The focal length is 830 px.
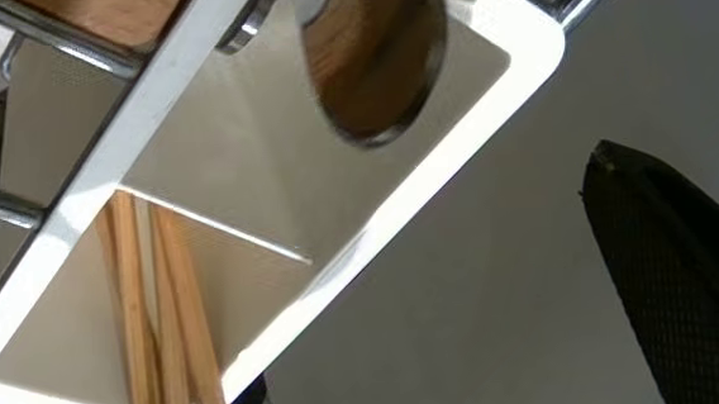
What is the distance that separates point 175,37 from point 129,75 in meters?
0.021

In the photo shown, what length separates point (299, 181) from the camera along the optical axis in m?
0.221

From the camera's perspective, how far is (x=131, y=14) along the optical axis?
15.4 cm

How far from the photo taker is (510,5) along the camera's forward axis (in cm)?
17.5

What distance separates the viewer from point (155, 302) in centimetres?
23.9

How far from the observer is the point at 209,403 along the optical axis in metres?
0.222

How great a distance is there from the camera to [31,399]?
0.210 metres

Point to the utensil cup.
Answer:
(114, 180)

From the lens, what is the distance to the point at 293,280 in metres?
0.219

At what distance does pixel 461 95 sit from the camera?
19.0cm

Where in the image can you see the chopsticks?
(176,394)

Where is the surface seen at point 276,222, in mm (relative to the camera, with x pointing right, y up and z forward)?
(-22, -5, 213)

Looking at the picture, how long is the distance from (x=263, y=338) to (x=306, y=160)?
0.166ft

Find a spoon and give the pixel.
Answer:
[372,39]

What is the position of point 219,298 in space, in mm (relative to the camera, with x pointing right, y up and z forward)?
(-41, -28, 236)

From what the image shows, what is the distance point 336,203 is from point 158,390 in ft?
0.246
